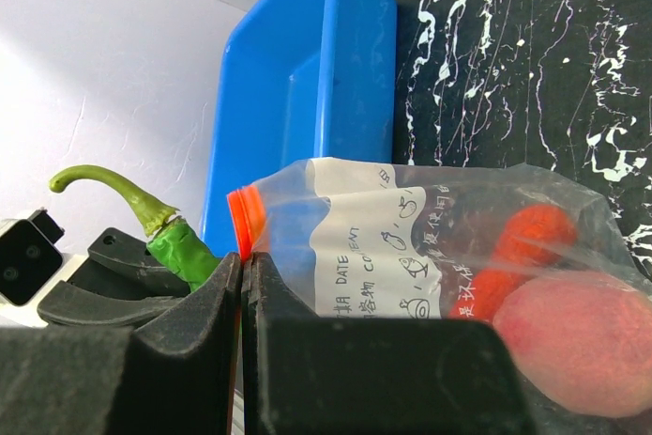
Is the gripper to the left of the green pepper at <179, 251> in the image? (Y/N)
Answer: N
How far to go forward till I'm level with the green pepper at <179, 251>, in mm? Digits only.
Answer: 16
